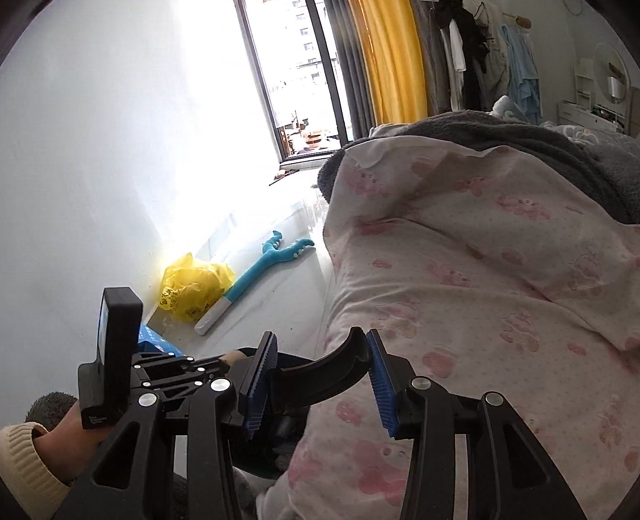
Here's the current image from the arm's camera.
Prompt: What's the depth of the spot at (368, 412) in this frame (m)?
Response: Roughly 0.17 m

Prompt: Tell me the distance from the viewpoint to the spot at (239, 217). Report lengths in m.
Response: Roughly 1.60 m

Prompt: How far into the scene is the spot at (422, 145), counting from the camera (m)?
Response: Roughly 0.29 m

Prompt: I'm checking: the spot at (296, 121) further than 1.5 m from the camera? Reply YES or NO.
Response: YES

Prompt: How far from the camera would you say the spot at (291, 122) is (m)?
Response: Roughly 2.44 m

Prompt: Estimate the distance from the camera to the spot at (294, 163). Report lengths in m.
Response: Roughly 2.21 m

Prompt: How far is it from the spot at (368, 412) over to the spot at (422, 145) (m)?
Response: Roughly 0.31 m

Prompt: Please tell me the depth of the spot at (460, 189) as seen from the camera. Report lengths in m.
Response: Roughly 0.30 m

